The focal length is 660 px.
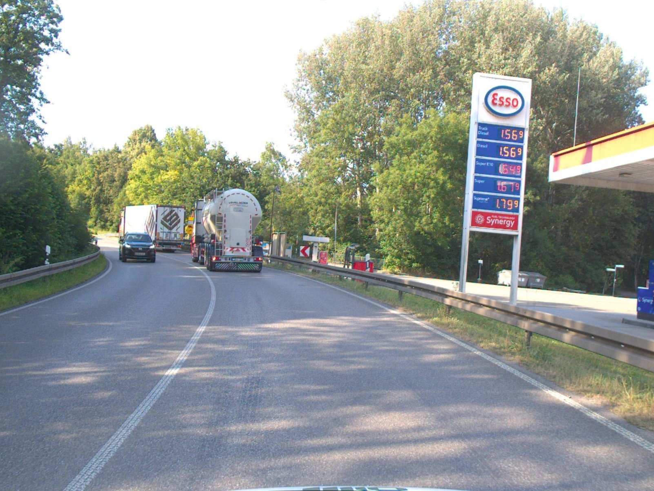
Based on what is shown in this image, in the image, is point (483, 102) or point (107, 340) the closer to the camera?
point (107, 340)

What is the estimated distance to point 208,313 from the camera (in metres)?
14.2

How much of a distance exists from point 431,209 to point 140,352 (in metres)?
53.2

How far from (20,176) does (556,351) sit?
19721mm

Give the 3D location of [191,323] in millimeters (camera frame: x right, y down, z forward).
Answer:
(-2545, 1383, 12384)

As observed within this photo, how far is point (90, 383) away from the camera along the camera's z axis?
7062 mm

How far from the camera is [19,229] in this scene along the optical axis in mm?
21534

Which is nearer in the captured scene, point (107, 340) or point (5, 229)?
point (107, 340)

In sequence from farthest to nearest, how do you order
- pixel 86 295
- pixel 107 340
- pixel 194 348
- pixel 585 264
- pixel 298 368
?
pixel 585 264 → pixel 86 295 → pixel 107 340 → pixel 194 348 → pixel 298 368

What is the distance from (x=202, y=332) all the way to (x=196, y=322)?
4.29 feet

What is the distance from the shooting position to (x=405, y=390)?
6.99 m

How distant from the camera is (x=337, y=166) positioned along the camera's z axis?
6974 cm

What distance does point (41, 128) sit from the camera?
41.6 m

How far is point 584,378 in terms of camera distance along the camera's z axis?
7757mm

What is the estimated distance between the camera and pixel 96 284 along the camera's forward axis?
22.4 metres

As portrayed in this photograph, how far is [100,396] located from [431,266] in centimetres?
5794

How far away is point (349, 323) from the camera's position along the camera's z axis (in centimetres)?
1273

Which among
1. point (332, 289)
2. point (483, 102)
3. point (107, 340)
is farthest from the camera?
point (332, 289)

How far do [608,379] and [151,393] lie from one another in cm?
503

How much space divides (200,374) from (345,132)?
64.6 m

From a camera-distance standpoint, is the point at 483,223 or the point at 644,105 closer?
the point at 483,223

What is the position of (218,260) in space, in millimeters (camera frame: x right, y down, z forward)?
(-5032, 644, 30395)

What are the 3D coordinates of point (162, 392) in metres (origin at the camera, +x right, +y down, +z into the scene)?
(-1.69, 1.43, 6.77)
